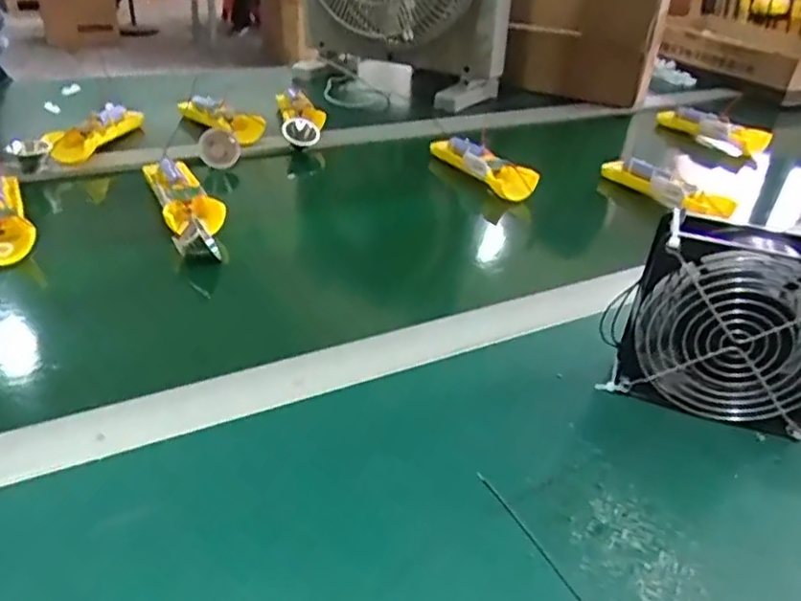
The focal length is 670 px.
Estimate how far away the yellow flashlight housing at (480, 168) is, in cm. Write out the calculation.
Endpoints: (430, 144), (534, 191)
Real size ≈ 13.2 cm
Size in pixels = √((534 − 430)² + (191 − 144)²) = 114 px
Depth = focal length × real size ÷ size in pixels = 670 × 13.2 ÷ 114 = 77.6 cm
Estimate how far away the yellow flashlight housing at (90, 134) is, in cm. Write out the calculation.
Endpoints: (51, 157), (140, 112)
Real size ≈ 11.3 cm
Size in pixels = √((140 − 51)² + (157 − 112)²) = 100 px
Depth = focal length × real size ÷ size in pixels = 670 × 11.3 ÷ 100 = 75.7 cm
